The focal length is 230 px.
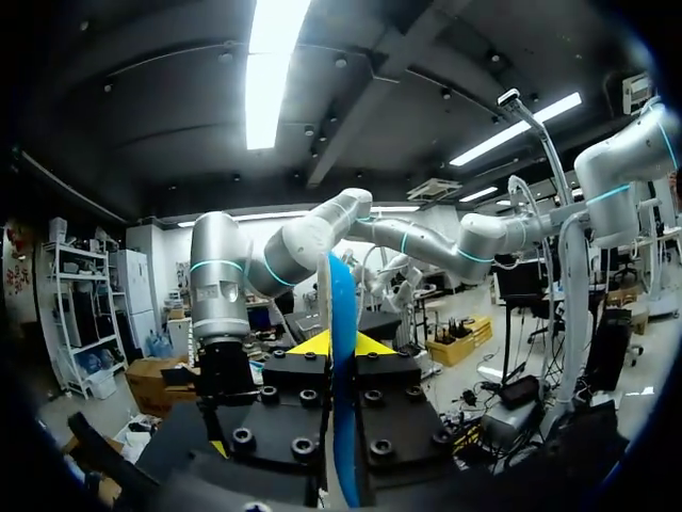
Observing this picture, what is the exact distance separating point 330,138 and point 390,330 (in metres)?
2.737

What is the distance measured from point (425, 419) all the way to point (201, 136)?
375.5 cm

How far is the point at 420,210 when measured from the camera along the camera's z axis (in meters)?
6.106

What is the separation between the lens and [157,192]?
3574mm

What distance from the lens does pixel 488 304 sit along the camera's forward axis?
12.045 ft

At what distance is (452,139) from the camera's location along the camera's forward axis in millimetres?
3851

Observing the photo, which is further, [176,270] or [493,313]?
[176,270]

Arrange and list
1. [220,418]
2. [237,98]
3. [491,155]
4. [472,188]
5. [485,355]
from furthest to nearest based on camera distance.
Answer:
[472,188] → [491,155] → [237,98] → [485,355] → [220,418]

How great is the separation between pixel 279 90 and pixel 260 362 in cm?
196.8

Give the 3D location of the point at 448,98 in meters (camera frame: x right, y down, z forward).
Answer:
(1.637, -2.363, 2.649)

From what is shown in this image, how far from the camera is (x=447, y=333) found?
2.146m

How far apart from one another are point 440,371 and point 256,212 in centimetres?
437.9

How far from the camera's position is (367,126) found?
3388 mm

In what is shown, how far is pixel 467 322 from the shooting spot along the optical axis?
7.595ft

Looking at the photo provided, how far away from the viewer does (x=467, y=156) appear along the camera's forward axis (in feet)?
9.664

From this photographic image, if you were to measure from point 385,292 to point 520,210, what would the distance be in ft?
5.421

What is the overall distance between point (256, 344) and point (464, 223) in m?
1.483

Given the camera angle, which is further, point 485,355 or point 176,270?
point 176,270

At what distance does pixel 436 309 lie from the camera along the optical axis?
9.989 feet

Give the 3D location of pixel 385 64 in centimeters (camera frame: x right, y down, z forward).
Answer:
(41.5, -183.3, 163.6)

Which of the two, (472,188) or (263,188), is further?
(472,188)

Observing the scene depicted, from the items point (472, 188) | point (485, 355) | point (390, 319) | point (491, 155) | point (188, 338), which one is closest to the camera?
point (390, 319)

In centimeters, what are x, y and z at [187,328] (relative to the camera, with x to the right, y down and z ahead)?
(-261.8, 130.6, 295.1)
